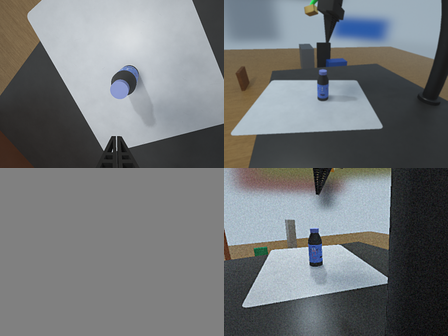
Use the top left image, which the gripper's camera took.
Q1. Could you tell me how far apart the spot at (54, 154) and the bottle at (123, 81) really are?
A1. ~446 mm.

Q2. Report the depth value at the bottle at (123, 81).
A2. ~205 mm.

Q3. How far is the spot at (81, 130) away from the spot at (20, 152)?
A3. ~325 mm.

